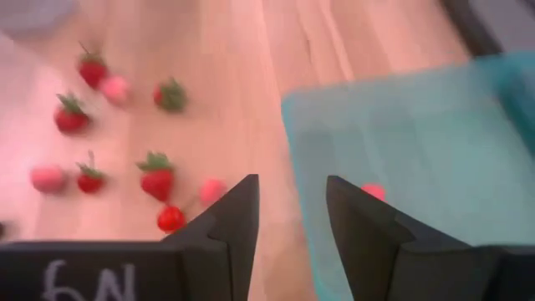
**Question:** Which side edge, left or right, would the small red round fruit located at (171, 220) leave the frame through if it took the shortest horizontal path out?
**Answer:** Left.

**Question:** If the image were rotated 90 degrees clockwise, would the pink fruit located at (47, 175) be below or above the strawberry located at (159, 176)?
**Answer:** Above.

